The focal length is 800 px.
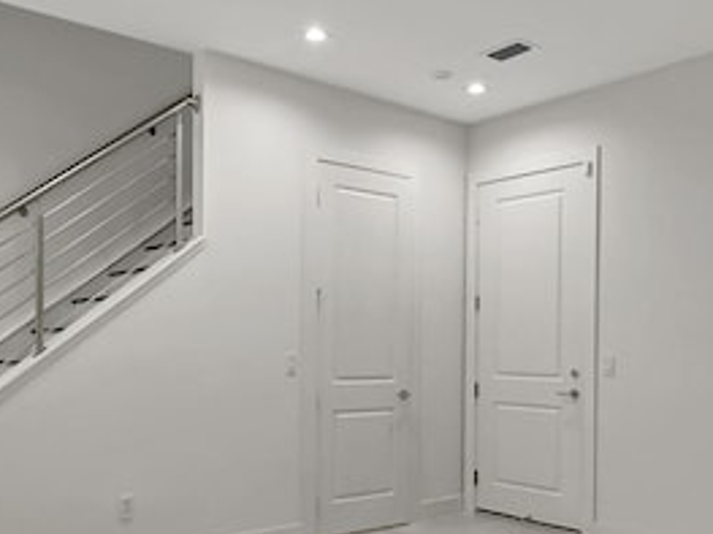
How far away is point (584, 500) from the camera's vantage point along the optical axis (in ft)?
16.8

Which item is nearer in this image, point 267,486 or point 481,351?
point 267,486

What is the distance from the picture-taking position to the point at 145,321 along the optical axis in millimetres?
4486

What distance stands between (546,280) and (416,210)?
1.07 m

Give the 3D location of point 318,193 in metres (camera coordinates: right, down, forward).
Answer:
(-0.24, -0.46, 5.29)

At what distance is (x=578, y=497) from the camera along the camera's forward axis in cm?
514

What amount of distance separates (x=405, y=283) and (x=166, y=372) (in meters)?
1.93

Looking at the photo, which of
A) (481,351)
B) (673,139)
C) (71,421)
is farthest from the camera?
(481,351)

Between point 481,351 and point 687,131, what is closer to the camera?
point 687,131

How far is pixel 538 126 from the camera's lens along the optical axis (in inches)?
226

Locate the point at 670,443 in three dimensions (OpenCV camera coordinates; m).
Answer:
(1.93, 1.09, 4.75)

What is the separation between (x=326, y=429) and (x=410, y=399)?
0.78 meters

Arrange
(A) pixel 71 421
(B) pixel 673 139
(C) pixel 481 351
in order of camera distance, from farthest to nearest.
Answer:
(C) pixel 481 351 > (B) pixel 673 139 > (A) pixel 71 421

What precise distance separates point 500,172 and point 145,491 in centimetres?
337

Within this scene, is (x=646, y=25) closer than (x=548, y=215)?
Yes

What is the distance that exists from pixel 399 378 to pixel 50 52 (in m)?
3.14

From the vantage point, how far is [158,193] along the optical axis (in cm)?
564

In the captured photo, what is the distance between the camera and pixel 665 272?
4.91 meters

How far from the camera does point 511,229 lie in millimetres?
5816

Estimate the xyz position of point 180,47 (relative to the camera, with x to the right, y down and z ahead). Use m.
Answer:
(-1.03, -1.26, 4.86)

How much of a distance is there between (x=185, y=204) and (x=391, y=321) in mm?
1607

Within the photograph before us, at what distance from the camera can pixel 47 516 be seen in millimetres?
4027

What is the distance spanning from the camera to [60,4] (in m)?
4.22
